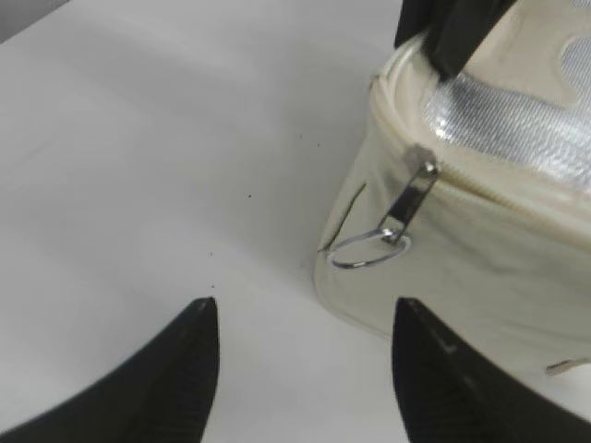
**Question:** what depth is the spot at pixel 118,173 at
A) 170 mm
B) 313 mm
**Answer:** B) 313 mm

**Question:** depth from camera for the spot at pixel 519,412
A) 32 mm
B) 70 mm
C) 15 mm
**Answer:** B) 70 mm

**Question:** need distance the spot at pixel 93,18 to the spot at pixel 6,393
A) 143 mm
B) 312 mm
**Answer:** B) 312 mm

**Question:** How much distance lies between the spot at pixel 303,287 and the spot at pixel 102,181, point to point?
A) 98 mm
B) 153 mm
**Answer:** B) 153 mm

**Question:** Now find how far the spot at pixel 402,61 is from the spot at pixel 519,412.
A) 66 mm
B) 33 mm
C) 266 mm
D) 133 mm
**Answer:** D) 133 mm

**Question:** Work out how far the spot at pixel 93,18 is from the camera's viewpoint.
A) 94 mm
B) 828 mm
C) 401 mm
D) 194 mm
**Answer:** C) 401 mm

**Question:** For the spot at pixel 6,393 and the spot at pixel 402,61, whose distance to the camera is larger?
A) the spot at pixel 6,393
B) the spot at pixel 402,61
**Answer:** A) the spot at pixel 6,393

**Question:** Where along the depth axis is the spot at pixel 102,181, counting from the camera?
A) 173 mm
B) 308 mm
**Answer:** B) 308 mm

